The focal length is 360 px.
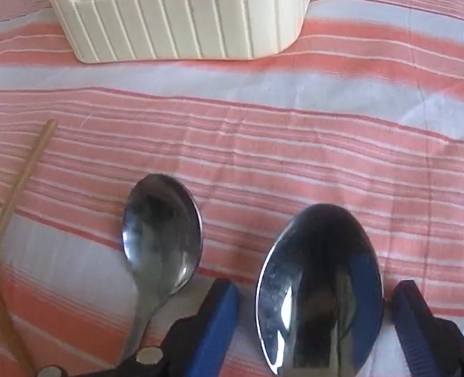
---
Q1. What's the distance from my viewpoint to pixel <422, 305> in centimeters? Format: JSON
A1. {"answer_cm": 9.0}

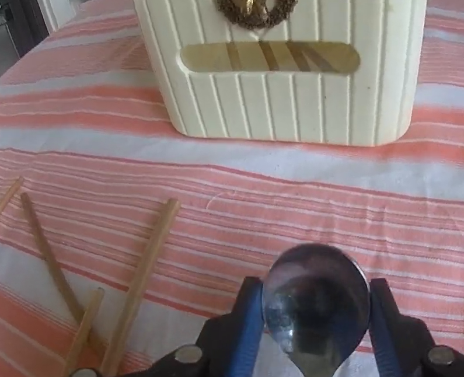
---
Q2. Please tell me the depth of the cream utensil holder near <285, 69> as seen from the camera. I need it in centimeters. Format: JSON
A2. {"answer_cm": 17.7}

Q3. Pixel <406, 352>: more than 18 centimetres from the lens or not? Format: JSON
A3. {"answer": false}

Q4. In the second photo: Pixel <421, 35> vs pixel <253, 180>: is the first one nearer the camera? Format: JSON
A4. {"answer": true}

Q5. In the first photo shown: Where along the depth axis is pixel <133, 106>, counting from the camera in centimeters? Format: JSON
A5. {"answer_cm": 18.8}

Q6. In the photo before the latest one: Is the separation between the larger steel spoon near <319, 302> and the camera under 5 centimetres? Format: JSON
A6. {"answer": false}

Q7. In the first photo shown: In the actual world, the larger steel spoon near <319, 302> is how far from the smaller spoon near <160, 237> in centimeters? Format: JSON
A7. {"answer_cm": 5.9}

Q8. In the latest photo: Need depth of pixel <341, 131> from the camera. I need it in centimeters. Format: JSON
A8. {"answer_cm": 19.5}

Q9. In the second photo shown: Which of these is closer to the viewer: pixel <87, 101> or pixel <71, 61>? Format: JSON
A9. {"answer": "pixel <87, 101>"}

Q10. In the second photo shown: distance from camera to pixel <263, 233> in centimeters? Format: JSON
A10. {"answer_cm": 17.4}

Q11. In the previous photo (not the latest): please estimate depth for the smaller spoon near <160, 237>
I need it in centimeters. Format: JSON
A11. {"answer_cm": 12.5}

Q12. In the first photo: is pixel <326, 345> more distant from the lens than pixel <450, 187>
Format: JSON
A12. {"answer": false}

